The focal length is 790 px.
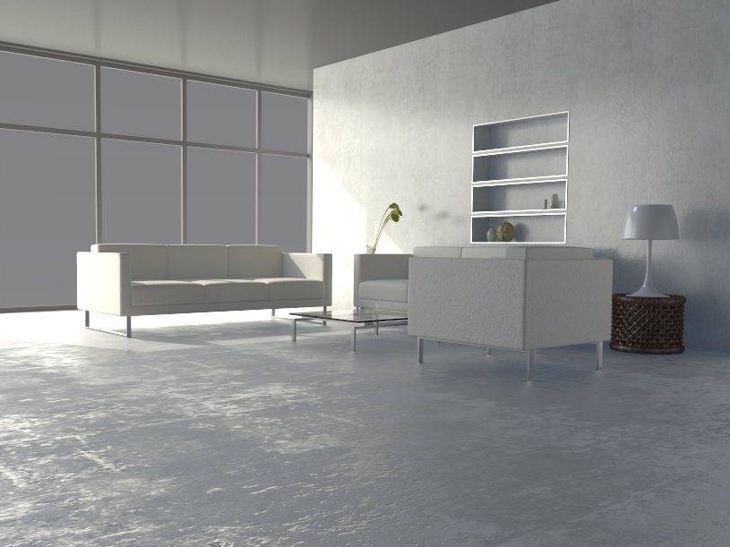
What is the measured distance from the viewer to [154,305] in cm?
559

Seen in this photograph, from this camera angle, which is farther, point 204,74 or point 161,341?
point 204,74

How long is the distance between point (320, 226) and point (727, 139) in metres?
4.20

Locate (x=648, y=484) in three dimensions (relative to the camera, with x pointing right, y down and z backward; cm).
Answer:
(78, 58, -220)

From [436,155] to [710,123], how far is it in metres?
2.41

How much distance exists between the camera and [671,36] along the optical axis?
17.8 ft

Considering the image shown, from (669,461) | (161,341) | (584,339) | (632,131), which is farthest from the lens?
(632,131)

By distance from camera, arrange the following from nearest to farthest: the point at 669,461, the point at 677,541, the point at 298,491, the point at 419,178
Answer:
the point at 677,541 → the point at 298,491 → the point at 669,461 → the point at 419,178

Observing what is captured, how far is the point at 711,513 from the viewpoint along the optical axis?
1970 mm

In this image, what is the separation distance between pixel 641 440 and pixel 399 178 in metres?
4.92

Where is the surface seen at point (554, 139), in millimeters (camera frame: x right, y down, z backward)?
(1493, -1056, -6364)

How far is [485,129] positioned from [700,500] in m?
5.06

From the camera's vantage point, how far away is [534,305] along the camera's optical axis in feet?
12.7

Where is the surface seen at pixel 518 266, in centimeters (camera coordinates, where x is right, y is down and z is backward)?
(73, -3, -386)

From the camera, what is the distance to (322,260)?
260 inches

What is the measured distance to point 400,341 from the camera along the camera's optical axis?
18.0 ft

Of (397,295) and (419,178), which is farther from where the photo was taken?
(419,178)

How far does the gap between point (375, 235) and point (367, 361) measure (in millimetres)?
3261

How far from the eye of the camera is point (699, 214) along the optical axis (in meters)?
5.28

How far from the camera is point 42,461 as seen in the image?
231 cm

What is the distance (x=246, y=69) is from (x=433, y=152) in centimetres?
249

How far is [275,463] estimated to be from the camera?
92.1 inches

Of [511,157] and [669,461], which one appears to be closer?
[669,461]
